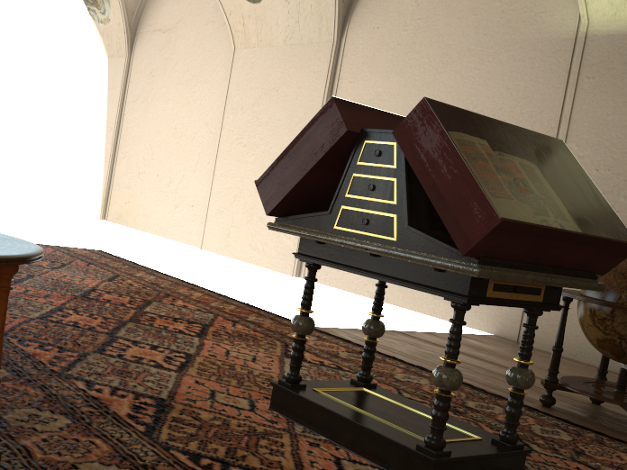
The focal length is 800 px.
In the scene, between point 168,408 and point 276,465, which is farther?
point 168,408

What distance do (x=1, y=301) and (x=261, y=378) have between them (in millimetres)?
3124

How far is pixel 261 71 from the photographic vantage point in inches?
611

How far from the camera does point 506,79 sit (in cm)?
1134

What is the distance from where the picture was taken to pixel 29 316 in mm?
6474

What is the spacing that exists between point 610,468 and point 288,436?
6.94 ft

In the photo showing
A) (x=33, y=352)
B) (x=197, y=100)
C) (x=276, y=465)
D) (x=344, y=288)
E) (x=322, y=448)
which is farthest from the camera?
(x=197, y=100)

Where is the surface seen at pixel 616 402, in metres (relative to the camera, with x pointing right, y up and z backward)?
(2.35, -1.31, -6.39)

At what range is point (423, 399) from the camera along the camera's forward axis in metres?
6.14

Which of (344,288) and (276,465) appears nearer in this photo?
(276,465)

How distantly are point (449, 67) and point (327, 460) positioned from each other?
8932 millimetres

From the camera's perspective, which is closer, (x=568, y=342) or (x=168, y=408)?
(x=168, y=408)

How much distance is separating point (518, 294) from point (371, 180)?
3.21 feet

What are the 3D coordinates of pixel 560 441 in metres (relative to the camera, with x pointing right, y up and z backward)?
(1.69, -1.42, -5.61)

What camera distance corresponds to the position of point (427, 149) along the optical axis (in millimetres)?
4001

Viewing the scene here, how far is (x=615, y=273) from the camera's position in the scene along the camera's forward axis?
21.6 ft

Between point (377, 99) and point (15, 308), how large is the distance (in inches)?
313

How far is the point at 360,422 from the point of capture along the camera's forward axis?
4439 millimetres

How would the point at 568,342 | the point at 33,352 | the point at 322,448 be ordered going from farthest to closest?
the point at 568,342 → the point at 33,352 → the point at 322,448

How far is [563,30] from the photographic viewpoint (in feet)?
35.3

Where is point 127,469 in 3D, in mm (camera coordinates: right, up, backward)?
(-840, -1061, -3556)

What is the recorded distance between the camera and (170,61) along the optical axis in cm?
1840

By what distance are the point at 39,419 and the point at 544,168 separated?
2959mm
